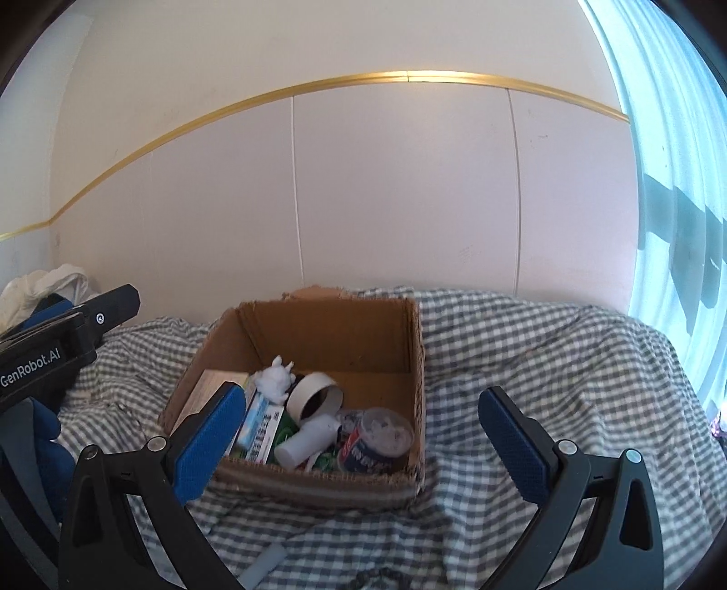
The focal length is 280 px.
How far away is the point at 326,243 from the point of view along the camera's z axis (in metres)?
0.488

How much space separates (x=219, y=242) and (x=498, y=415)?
0.576 m

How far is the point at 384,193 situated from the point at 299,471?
1.371 feet

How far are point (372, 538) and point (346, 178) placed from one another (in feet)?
1.700

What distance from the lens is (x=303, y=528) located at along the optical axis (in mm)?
240

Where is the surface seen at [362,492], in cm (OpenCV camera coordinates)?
(-0.1, 16.2, 20.1)

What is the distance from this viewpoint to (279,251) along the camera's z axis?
1.656ft

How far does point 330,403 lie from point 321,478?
0.187 m

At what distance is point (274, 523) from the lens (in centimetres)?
24.1

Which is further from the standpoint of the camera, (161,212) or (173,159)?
(161,212)

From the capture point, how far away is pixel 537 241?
0.429 metres

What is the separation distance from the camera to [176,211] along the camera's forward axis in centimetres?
50.4

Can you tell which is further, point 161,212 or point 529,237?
point 161,212

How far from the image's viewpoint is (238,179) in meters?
0.467

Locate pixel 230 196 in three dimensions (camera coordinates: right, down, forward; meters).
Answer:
(-0.264, -0.212, 0.480)

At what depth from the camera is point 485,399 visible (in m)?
0.099

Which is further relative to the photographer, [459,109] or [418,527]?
[459,109]

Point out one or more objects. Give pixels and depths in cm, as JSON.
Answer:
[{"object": "cardboard box", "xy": [336, 331], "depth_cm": 39.3}, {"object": "checked cloth", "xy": [522, 354], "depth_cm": 35.8}]
